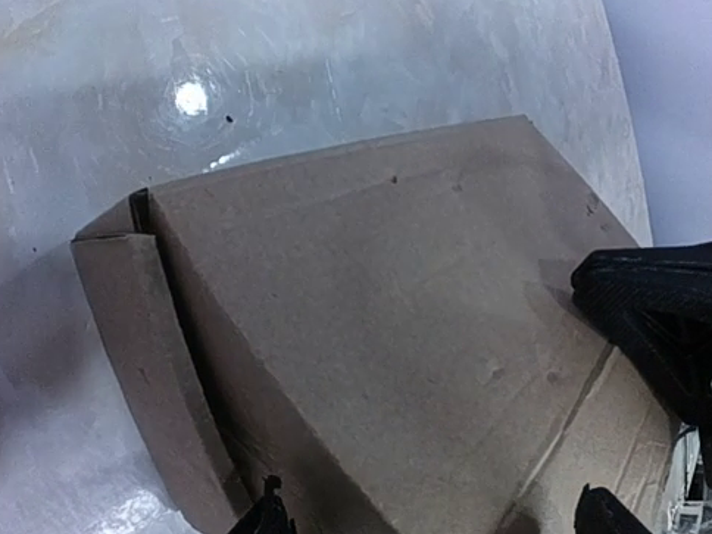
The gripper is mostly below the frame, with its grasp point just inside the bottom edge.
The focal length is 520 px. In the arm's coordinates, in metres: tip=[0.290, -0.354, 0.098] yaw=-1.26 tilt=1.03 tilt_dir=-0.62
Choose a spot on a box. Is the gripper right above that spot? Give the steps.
Box: at (346, 321)
Where the gripper would land: (434, 516)
Offset right in the picture: about -0.009 m
Offset up in the picture: about 0.040 m
Picture right, in the arm's axes = (cos(yaw), sin(yaw)) = (cos(-1.26), sin(-1.26)) = (0.306, -0.952)
Picture up, in the arm's axes = (-sin(yaw), cos(yaw)) = (0.952, 0.306)
Move = offset right * picture right + offset up * picture up = -0.009 * (0.306, -0.952) + 0.040 * (0.952, 0.306) = (0.035, 0.021) m
Target = tip + move = (0.290, -0.354) + (0.035, 0.021) = (0.325, -0.333) m
Length of the move = sqrt(0.035^2 + 0.021^2) = 0.041 m
Lined up (within 0.02 m)? 0.041 >= 0.02, so no
